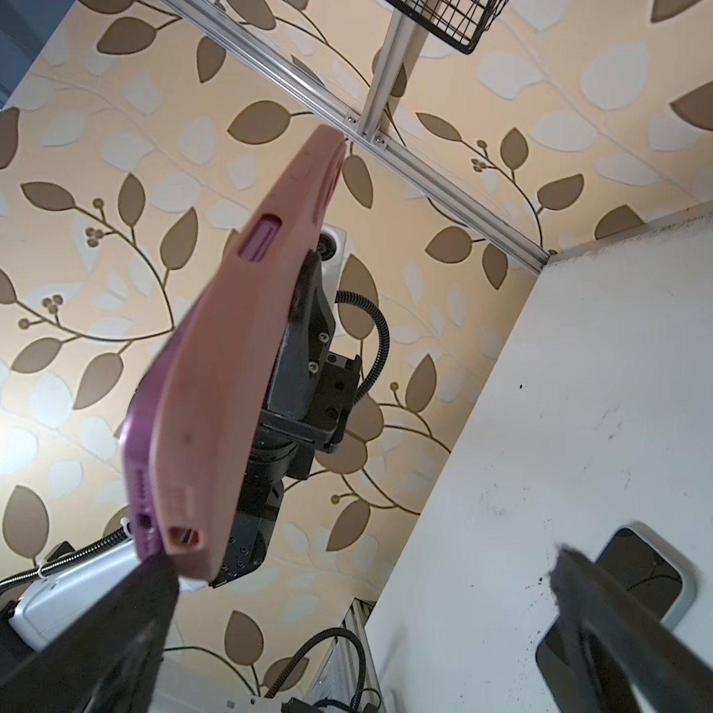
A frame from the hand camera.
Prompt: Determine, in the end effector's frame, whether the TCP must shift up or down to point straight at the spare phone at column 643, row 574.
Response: down

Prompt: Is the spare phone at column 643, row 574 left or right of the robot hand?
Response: right

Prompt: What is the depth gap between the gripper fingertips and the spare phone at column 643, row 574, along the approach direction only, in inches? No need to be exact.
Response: 6

